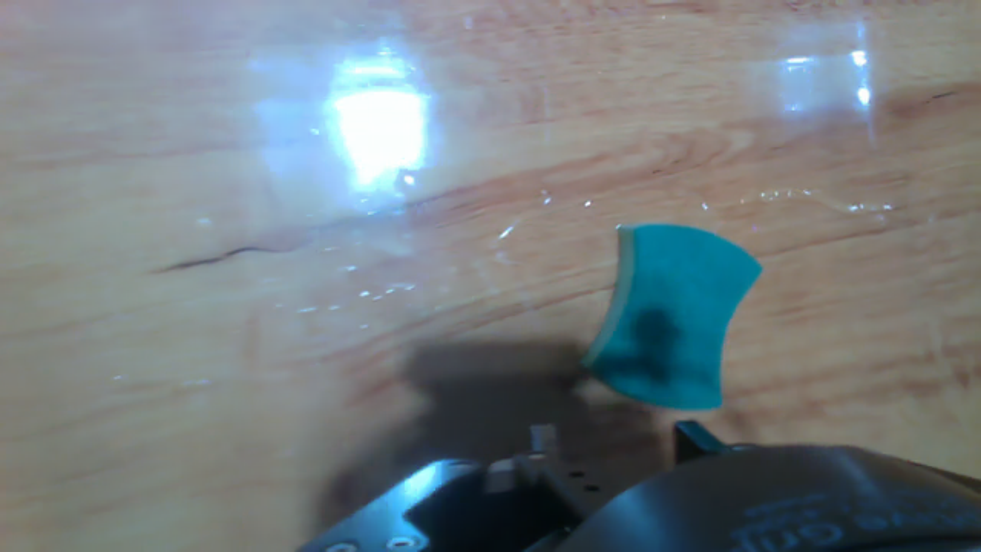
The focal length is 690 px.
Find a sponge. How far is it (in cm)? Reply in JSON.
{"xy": [690, 273], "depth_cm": 37.7}
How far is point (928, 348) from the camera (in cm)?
43.5
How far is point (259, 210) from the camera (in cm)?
37.2
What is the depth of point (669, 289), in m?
0.38
